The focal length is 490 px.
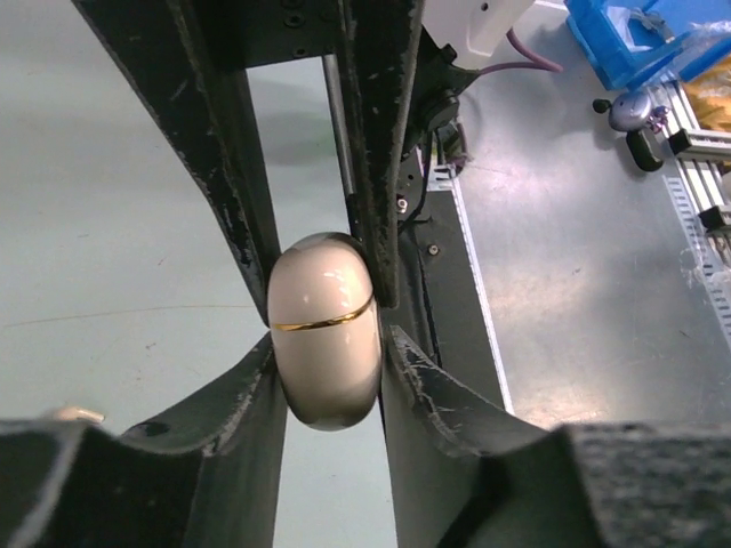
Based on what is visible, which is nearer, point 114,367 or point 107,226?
point 114,367

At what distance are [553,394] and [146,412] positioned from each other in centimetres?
37.4

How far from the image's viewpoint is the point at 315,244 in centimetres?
11.0

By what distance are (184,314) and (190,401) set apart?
325mm

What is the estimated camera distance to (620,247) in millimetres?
604

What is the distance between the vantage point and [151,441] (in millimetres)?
64

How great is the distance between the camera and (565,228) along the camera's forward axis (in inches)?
22.88

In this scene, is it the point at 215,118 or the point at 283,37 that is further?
the point at 283,37

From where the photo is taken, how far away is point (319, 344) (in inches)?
4.02

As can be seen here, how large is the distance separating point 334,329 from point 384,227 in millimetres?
28

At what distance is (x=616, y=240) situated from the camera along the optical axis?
1.985 feet

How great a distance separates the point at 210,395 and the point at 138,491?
51 mm

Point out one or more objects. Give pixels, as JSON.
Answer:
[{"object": "blue bin", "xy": [655, 34]}, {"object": "thin gold band", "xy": [322, 324]}]

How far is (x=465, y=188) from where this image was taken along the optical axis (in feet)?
1.79

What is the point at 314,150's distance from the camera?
494 mm

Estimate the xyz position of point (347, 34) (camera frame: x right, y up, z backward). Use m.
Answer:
(-0.003, 0.045, -0.092)

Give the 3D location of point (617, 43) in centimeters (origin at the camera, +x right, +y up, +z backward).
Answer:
(33.8, 31.0, -67.4)

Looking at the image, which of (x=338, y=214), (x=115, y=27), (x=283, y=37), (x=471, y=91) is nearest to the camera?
(x=115, y=27)
